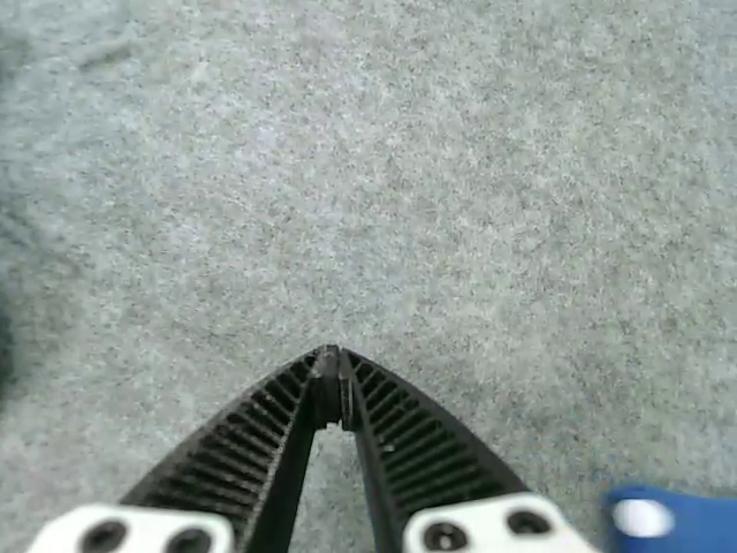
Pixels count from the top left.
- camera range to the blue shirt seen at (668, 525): 6 inches
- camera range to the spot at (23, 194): 7 inches
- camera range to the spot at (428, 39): 8 inches
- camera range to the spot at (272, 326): 6 inches
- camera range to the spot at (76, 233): 6 inches
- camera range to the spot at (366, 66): 8 inches
